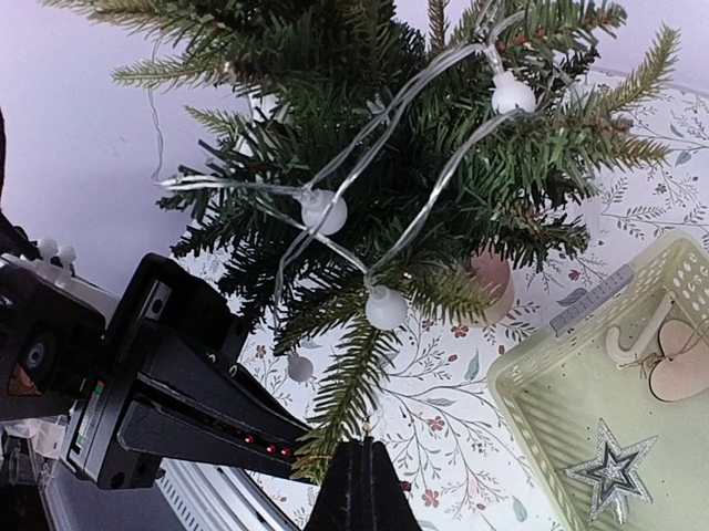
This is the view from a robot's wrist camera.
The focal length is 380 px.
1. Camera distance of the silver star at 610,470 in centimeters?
The camera is 23.7 cm from the silver star at 610,470.
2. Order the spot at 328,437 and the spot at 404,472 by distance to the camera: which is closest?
The closer one is the spot at 328,437.
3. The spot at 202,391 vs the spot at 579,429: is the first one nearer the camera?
yes
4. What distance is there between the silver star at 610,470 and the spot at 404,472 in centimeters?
Close to 19.3 cm.
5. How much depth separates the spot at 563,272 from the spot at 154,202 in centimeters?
34.3 cm behind.
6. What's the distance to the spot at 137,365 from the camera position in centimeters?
It's roughly 11.8 cm from the lens.
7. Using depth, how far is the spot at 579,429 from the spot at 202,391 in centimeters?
roughly 30.7 cm
